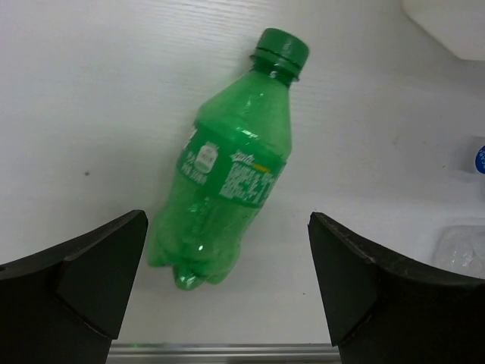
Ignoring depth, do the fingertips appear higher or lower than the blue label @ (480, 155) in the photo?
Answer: Lower.
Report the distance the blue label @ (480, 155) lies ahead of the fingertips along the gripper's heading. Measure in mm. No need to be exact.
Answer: Approximately 86 millimeters.
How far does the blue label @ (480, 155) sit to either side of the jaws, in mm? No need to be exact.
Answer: Right: 199 millimeters.
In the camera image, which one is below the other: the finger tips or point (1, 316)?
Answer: Point (1, 316).
